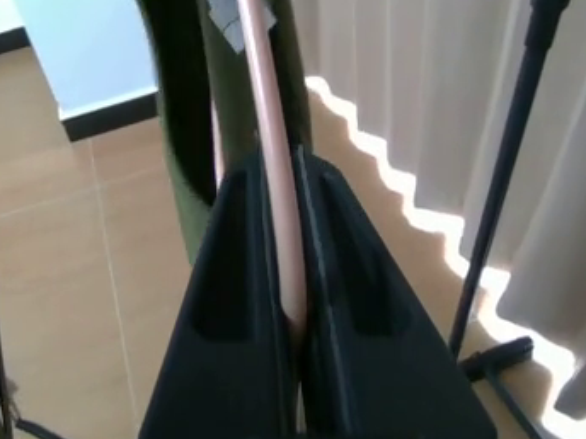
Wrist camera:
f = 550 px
depth of the surface at (63, 182)	1.63 meters
relative depth the surface at (334, 96) wrt the surface at (554, 347)	0.44 meters
farther of the surface at (319, 46) and the surface at (55, 395)	the surface at (319, 46)
the surface at (414, 232) camera range	1.36 meters
measured depth of the surface at (327, 68)	1.51 meters
3D distance between the surface at (554, 347) and the surface at (319, 46)	0.92 meters
